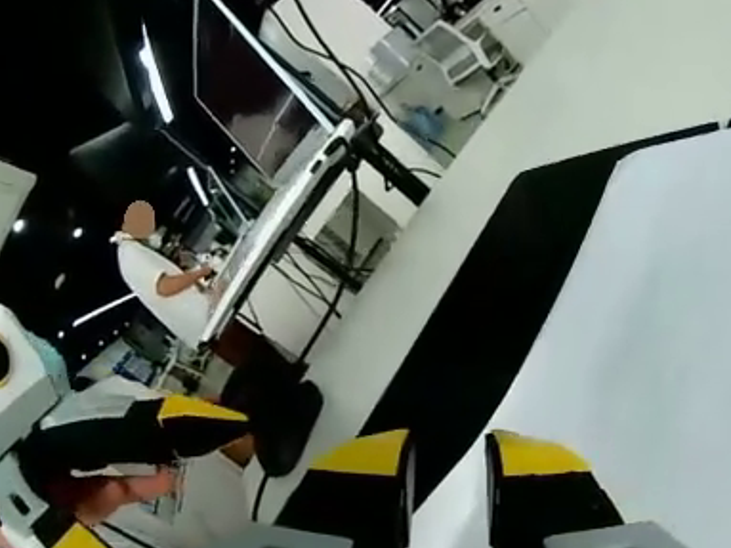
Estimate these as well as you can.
<question>Depth reading at pixel column 552, row 369 in centimetres?</question>
<answer>16.6 cm</answer>
<question>the camera and pixel column 397, row 379 less than 40 cm apart?</question>
<answer>yes</answer>
<question>State how much farther from the camera pixel column 121, row 327 is than pixel column 323, row 18. In centimetres, please.</question>
<answer>104.2 cm</answer>
<question>Find the depth of pixel column 522, row 50. In centimetres, please.</question>
<answer>226.8 cm</answer>
<question>What's the spatial distance between pixel column 121, row 327 and pixel column 552, row 369 in centimetres?</question>
<answer>594.7 cm</answer>
<question>How far does pixel column 598, row 252 lie from the point of view of this shot in centimetres?</question>
<answer>18.5 cm</answer>
<question>Please report the distance between the lens and pixel column 247, row 272. In centimetres, please.</question>
<answer>37.3 cm</answer>
<question>Please compute the straight-line distance between pixel column 598, row 252 and pixel column 522, row 50. In centimetres, please.</question>
<answer>271.7 cm</answer>
